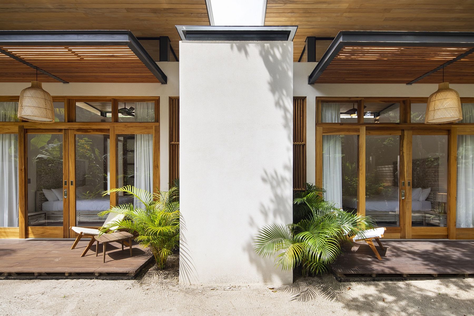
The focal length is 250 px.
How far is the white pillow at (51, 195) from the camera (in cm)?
533.2
